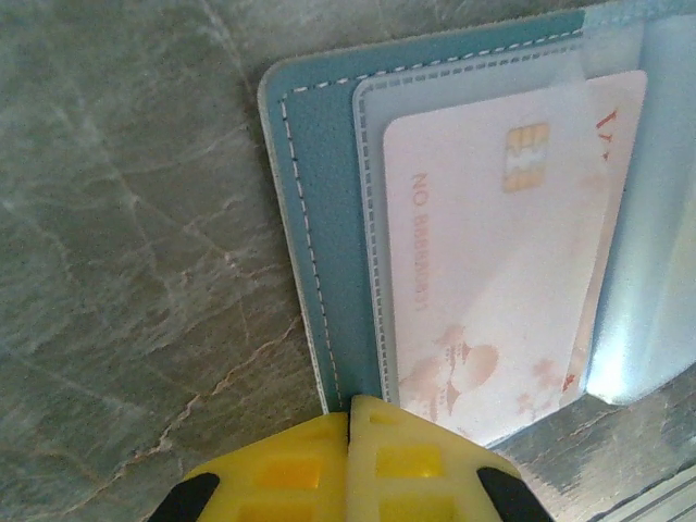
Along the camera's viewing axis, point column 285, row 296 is 7.8 centimetres out.
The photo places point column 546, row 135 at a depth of 7.7 centimetres.
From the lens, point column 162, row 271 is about 6.8 centimetres away.
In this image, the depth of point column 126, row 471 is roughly 8.0 centimetres.
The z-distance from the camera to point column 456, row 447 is 6.9 centimetres.
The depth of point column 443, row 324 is 8.7 centimetres.
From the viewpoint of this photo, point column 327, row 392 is 8.8 centimetres away.
